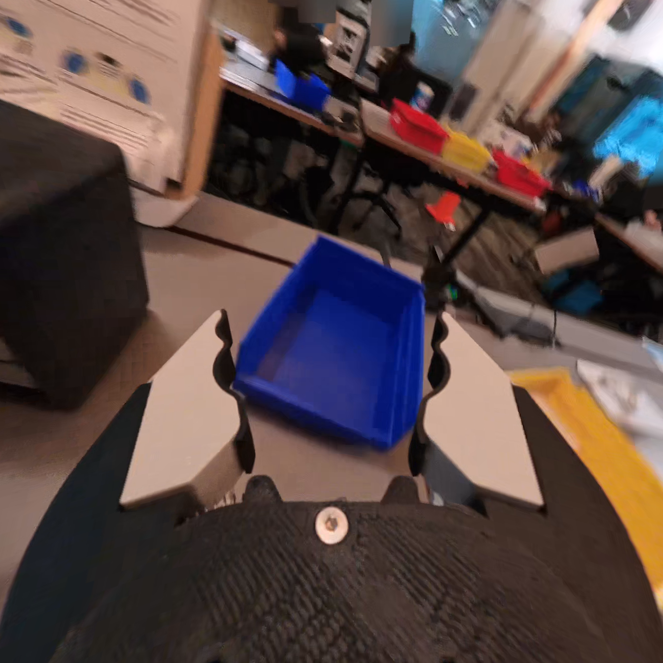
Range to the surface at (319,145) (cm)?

approx. 150.7 centimeters

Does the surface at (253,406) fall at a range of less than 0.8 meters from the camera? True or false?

true

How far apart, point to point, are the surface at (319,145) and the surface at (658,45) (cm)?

approx. 676.5 centimeters

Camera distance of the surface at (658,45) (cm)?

approx. 430.2 centimeters

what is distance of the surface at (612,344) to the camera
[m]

approx. 0.894 meters

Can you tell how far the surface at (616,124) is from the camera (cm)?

approx. 457.0 centimeters

